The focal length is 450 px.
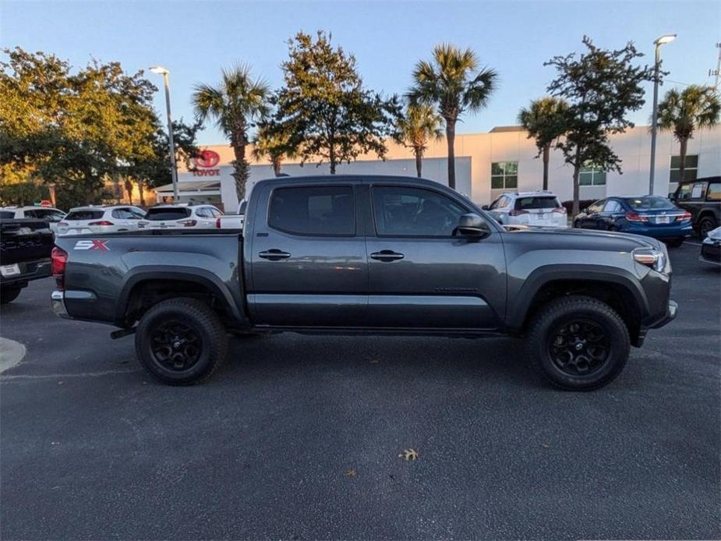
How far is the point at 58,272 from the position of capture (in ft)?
14.0

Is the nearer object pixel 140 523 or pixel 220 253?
pixel 140 523

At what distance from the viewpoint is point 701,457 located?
296cm

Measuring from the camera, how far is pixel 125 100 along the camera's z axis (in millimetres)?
25312

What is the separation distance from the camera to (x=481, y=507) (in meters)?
2.52

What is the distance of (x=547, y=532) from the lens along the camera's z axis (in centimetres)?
232

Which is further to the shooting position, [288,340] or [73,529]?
[288,340]

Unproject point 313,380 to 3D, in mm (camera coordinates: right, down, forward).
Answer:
(-458, 1072, 4375)

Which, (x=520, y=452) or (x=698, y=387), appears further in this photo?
(x=698, y=387)

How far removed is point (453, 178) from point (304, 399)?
20.0m

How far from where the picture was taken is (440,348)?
17.0 feet

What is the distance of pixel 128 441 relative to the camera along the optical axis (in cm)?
332

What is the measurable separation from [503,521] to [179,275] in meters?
3.24

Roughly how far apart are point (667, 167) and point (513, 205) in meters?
24.0

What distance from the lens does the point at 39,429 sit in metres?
3.56

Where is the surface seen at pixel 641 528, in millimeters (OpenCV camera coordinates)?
(1470, 1350, 2334)

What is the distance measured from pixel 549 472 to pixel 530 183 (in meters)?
31.1

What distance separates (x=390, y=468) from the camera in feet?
9.56

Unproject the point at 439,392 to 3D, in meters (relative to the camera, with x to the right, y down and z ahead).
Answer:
(0.71, 1.10, 4.02)

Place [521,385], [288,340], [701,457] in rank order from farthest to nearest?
[288,340], [521,385], [701,457]

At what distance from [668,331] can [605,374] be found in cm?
252

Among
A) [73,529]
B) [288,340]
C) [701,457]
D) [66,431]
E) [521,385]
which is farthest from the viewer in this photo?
[288,340]

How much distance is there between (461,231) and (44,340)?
5685mm
